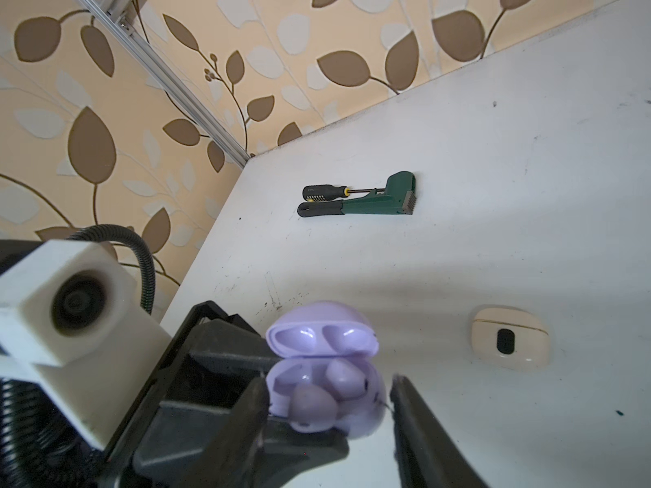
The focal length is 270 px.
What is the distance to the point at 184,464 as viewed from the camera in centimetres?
11.6

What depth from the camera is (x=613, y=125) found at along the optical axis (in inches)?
11.36

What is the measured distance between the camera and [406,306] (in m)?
0.308

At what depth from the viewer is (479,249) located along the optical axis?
0.297 m

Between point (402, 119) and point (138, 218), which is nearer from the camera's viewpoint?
point (402, 119)

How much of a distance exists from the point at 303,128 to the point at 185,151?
1.091 ft

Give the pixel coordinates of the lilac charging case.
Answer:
(355, 417)

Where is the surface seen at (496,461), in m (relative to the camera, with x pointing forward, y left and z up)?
(0.205, -0.127, -0.150)

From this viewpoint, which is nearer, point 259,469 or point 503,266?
point 259,469

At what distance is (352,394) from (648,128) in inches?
15.19

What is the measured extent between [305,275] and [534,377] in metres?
0.290

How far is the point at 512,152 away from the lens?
0.340 metres

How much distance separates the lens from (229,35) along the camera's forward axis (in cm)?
59.4

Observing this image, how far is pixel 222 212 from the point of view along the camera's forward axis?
0.732 metres

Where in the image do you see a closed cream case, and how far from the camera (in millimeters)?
[510,338], 224 millimeters

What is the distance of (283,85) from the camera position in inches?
25.49

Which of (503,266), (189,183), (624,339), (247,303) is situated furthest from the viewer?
(189,183)

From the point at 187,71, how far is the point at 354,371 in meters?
0.833

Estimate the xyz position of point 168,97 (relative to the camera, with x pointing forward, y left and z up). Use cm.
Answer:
(71.9, 41.9, 36.4)
